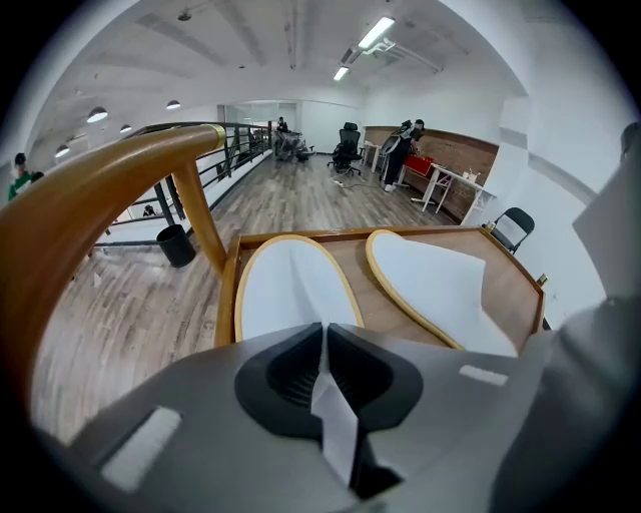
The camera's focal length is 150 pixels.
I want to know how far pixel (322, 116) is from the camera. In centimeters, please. Roughly 425.7 centimeters.
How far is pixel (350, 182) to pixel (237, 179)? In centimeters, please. 206.2 centimeters
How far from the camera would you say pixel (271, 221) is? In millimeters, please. Approximately 1467 millimeters.
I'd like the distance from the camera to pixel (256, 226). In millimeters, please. The depth is 1376 millimeters.
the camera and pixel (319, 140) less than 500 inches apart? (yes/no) yes
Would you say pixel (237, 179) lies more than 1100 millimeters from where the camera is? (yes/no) yes
